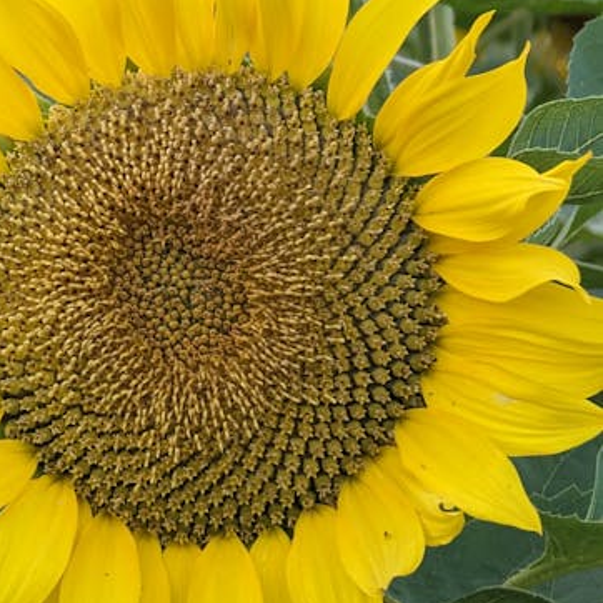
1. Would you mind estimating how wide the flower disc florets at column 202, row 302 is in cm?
Approximately 15.0 cm.
